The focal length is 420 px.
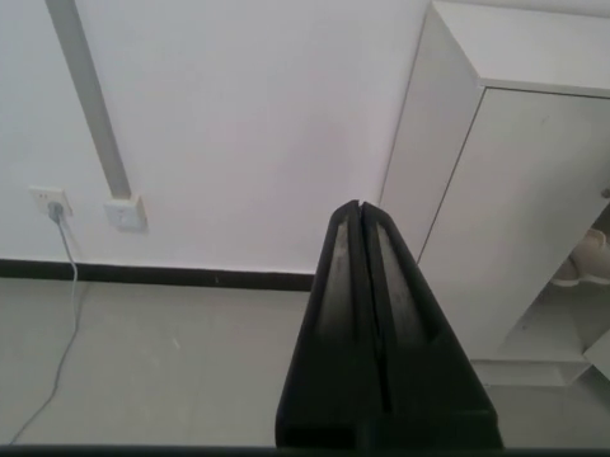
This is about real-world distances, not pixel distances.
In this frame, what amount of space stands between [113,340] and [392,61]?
2.909 feet

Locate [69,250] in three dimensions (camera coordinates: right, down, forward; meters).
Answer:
(-0.577, 0.054, 1.048)

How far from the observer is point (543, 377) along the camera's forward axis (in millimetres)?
1018

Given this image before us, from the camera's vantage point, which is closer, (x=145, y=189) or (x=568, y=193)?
(x=568, y=193)

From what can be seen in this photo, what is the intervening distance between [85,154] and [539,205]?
82.2 centimetres

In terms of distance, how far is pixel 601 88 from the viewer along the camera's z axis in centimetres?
43.4

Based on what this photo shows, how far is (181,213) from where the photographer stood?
3.158ft

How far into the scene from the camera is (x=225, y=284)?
44.60 inches

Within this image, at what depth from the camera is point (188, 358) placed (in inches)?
39.65

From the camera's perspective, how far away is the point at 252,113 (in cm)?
78.0

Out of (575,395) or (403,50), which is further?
(575,395)

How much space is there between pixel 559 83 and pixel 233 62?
1.639ft

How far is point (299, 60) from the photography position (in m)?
0.710

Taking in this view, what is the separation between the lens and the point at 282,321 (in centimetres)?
108.7

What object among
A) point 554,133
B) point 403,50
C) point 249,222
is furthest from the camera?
point 249,222

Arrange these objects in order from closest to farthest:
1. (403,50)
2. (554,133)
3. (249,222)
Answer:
(554,133) < (403,50) < (249,222)

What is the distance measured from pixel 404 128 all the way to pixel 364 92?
0.323 feet

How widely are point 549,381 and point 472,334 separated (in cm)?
39.4

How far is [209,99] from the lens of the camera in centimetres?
76.1

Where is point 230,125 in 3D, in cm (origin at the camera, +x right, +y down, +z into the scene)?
(-14.0, -19.7, 79.8)

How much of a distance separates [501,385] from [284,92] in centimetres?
86.4

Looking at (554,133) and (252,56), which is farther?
(252,56)

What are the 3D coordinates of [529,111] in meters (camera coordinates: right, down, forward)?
(0.250, -0.131, 0.452)
